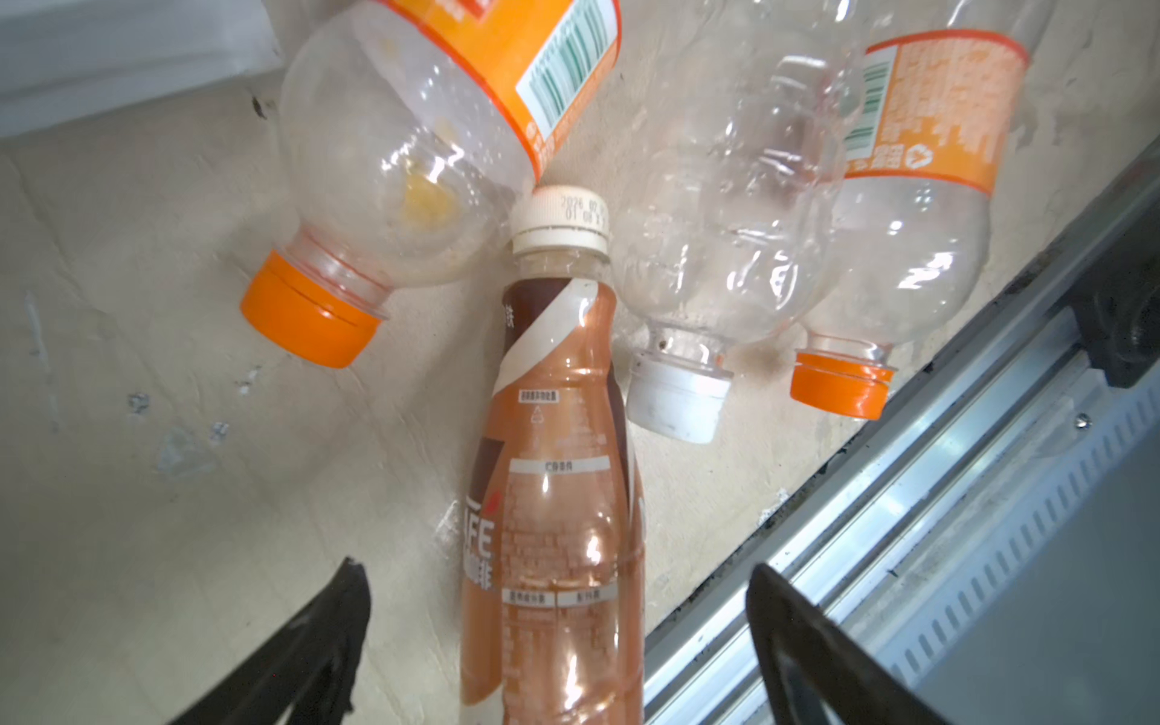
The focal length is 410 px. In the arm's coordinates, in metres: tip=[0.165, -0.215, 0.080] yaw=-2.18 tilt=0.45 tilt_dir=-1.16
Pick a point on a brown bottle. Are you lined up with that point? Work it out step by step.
Brown bottle: pixel (552, 501)
Going straight down, the gripper lands at: (552, 554)
Offset right in the picture ≈ 0.001 m
Offset up in the picture ≈ 0.012 m
Picture right, in the arm's axes = (cos(yaw), sin(yaw)) = (cos(-2.18), sin(-2.18)) = (-0.572, -0.820)
Picture up, in the arm's axes = (-sin(yaw), cos(yaw)) = (0.820, -0.572)
Move = offset right × picture right + offset up × picture up = 0.001 × (-0.572, -0.820) + 0.012 × (0.820, -0.572) = (0.009, -0.008) m
Goal = tip + move = (0.165, -0.215) + (0.009, -0.008) = (0.174, -0.223) m
Length of the move = √(0.009² + (-0.008)²) = 0.012 m
Lined up (within 0.02 m)? 0.012 < 0.02, so yes
